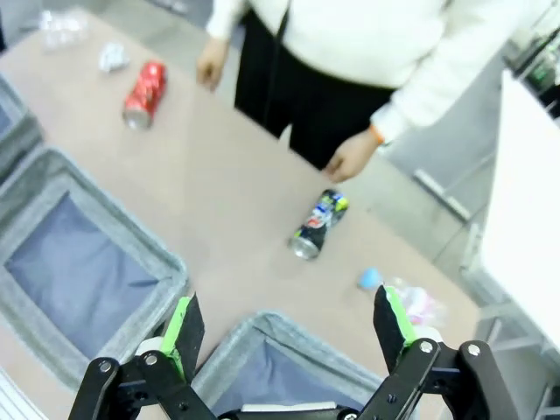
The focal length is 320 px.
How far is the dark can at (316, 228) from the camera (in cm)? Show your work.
Real size ≈ 12.0 cm
Endpoints: (297, 256), (341, 193)
Size in pixels = √((341 − 297)² + (256 − 193)²) = 77 px
Depth = focal length × real size / size in pixels = 320 × 12.0 / 77 = 49.9 cm
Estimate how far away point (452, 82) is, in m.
0.463
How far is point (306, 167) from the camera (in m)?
0.564
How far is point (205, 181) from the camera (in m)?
0.503
